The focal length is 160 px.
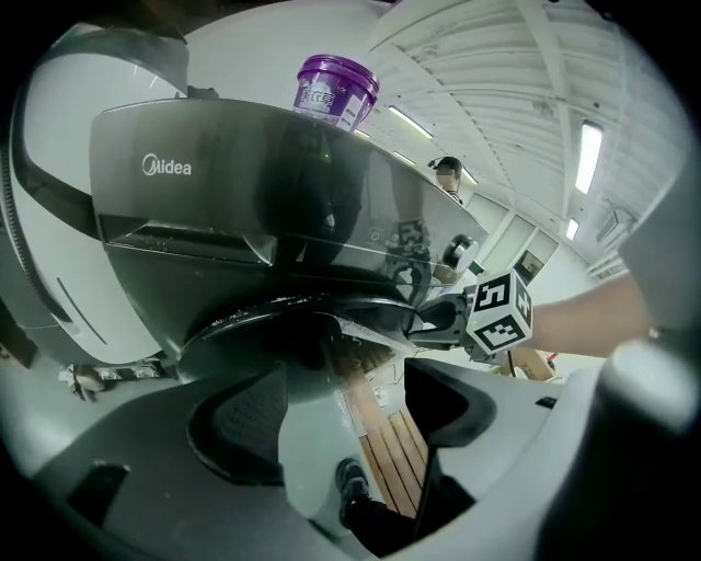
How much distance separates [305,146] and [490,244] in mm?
6306

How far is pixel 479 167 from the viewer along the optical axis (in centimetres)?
300.9

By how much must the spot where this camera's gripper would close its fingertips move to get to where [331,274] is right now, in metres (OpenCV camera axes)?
(-0.025, -0.062, 0.074)

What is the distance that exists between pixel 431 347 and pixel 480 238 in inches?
9.24

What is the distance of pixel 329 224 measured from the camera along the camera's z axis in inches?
5.68

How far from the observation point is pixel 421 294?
0.29 metres

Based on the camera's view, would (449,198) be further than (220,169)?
Yes

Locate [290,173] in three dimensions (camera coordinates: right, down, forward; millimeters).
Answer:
(-41, -81, 106)

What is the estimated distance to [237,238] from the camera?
4.81 inches

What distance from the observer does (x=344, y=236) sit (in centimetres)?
15.8

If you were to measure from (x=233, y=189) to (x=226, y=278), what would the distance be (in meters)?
0.09

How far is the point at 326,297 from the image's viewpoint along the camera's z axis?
0.18m

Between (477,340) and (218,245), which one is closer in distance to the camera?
(218,245)

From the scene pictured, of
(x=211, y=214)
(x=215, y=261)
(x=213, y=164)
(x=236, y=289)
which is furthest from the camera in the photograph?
(x=236, y=289)

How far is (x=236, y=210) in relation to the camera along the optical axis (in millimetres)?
108

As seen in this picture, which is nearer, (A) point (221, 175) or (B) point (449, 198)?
(A) point (221, 175)

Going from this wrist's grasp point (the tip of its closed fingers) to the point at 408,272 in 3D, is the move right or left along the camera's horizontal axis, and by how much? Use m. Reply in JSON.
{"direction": "right", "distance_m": 0.081}

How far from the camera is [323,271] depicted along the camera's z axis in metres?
0.18

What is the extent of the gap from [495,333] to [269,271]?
25.2cm

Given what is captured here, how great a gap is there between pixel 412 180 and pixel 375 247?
8.0 centimetres

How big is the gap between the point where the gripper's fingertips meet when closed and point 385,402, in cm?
125.6

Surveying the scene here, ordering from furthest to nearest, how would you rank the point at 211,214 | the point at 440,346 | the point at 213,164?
1. the point at 440,346
2. the point at 211,214
3. the point at 213,164

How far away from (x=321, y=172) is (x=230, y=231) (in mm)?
88

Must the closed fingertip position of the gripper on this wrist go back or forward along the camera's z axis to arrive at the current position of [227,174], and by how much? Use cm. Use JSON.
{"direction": "back", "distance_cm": 2.0}

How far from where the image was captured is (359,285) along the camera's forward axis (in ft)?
0.70

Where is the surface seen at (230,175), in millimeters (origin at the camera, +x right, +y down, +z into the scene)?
(-83, -76, 91)

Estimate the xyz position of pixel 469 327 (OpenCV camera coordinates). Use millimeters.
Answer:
(155, 57, 177)
